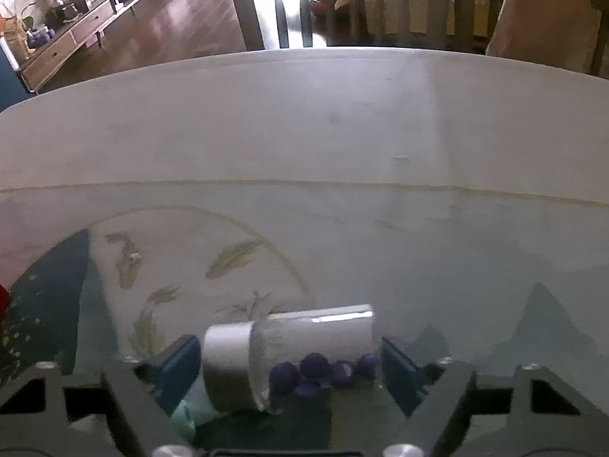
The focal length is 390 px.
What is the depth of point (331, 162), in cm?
25.3
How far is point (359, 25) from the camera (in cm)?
148.5
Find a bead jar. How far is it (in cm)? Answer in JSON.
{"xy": [302, 353], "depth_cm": 12.6}
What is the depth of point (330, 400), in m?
0.17
